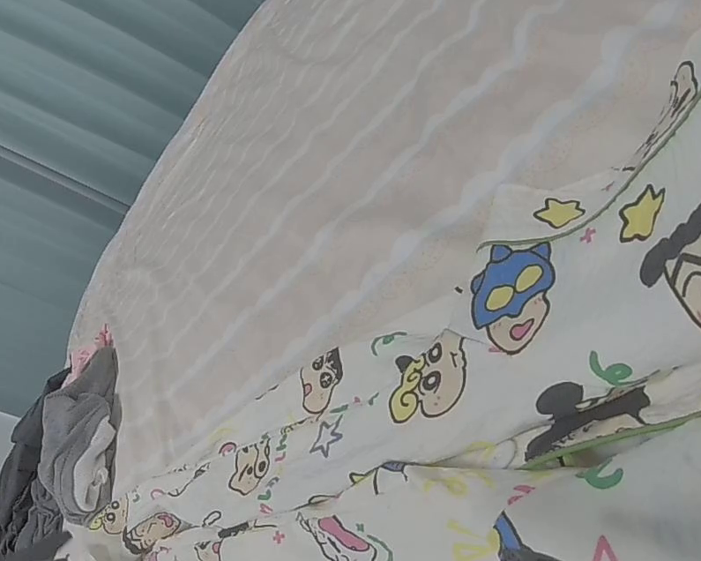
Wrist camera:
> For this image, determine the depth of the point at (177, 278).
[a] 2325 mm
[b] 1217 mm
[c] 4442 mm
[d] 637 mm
[d] 637 mm
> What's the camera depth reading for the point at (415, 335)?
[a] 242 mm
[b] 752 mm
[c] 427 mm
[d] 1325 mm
[a] 242 mm
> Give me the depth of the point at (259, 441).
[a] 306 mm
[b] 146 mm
[a] 306 mm
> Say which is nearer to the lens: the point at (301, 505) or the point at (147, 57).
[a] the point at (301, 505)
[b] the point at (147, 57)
[a] the point at (301, 505)
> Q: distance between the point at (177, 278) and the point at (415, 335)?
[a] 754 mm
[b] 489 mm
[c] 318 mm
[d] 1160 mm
[b] 489 mm
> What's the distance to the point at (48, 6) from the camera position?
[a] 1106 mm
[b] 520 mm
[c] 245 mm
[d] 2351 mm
[a] 1106 mm
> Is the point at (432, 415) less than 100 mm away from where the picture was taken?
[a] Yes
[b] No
[b] No
